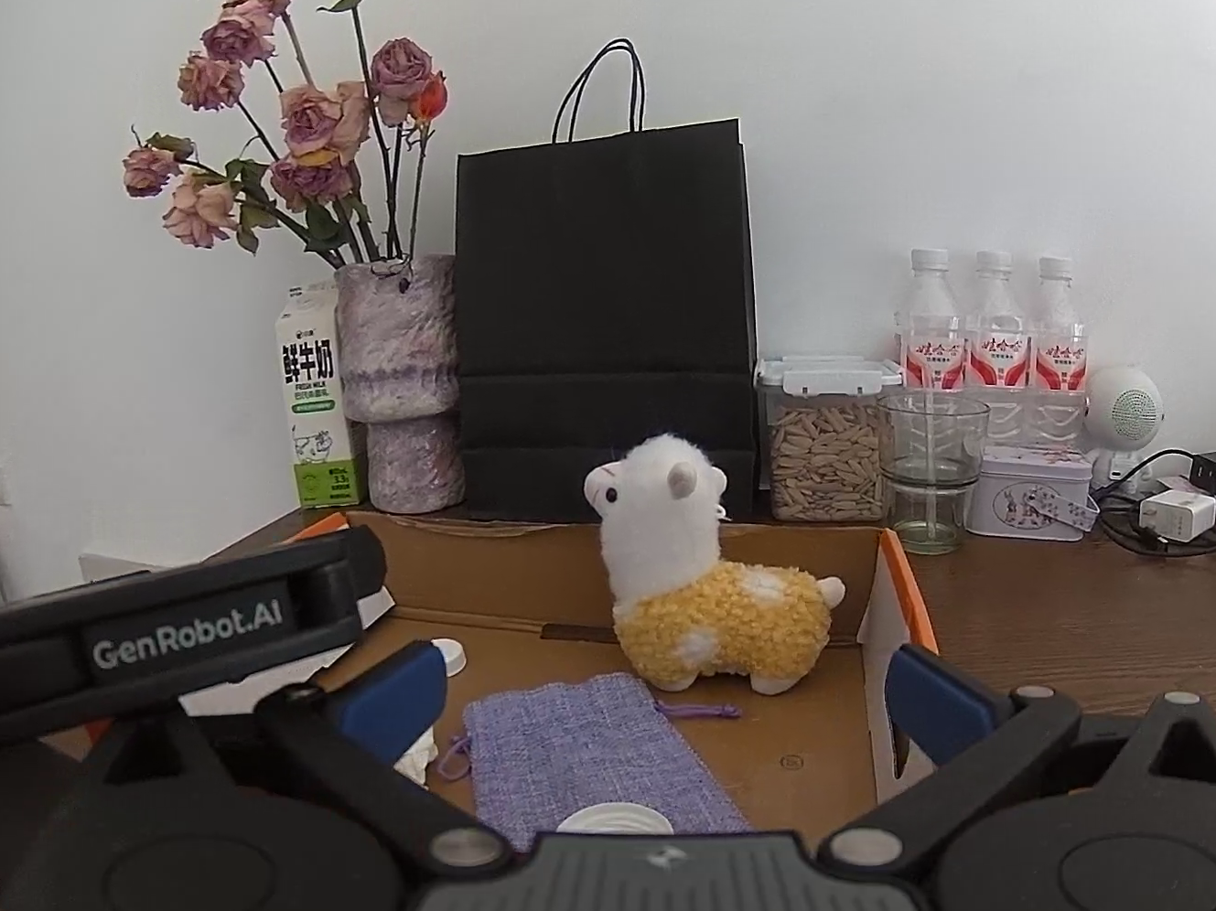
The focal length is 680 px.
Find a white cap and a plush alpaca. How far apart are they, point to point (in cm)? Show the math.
White cap: pixel (924, 257), depth ≈ 54.1 cm
Plush alpaca: pixel (691, 616), depth ≈ 31.2 cm
Difference across the image ≈ 33.6 cm
Depth difference = 54.1 - 31.2 = 22.9 cm
Distance = sqrt(difference across the image^2 + depth difference^2) = sqrt(33.6^2 + 22.9^2) = 40.7 cm
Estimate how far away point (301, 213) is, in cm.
57.0
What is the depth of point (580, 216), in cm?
52.1
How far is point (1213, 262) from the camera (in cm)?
50.6
